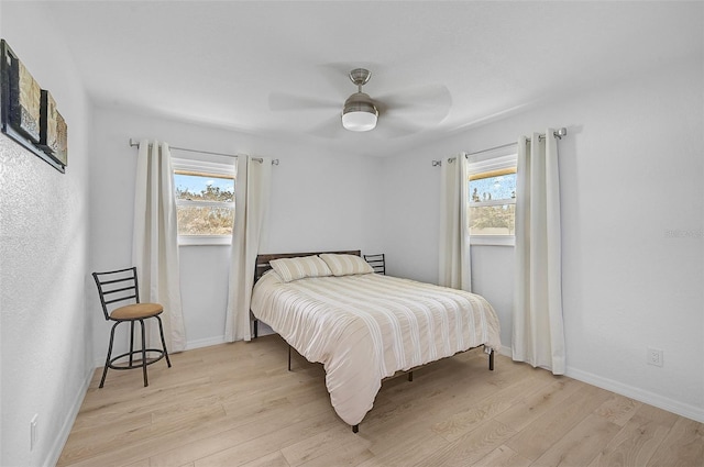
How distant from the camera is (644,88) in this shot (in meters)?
2.35

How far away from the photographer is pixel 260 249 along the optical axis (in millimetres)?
3803

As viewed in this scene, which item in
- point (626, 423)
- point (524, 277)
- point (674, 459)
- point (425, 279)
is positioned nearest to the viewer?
point (674, 459)

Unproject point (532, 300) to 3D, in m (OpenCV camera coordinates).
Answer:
(1.67, 0.62, 2.87)

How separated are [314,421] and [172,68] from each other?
2.69m

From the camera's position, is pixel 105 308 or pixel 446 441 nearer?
pixel 446 441

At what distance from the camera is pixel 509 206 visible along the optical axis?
3.28m

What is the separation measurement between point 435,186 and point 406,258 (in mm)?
1112

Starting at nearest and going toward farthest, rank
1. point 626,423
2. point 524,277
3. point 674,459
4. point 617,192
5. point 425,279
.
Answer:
point 674,459 → point 626,423 → point 617,192 → point 524,277 → point 425,279

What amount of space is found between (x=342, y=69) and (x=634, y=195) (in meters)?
2.39

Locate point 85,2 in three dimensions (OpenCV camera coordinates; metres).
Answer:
(-1.40, -1.21, 1.63)

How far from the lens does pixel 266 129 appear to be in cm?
356

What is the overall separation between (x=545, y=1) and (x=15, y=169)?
8.39ft

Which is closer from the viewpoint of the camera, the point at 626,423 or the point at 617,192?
the point at 626,423

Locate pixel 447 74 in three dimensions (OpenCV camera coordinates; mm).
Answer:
(712, -1194, 2334)

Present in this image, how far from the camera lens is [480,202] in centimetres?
350

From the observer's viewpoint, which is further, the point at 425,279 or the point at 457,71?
the point at 425,279

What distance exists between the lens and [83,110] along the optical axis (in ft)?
8.25

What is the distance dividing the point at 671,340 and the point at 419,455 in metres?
2.00

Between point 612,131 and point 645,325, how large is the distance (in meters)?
1.52

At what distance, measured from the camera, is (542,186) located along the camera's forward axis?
9.39 ft

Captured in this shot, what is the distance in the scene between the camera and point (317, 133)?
145 inches

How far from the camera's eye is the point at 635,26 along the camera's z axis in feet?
5.95
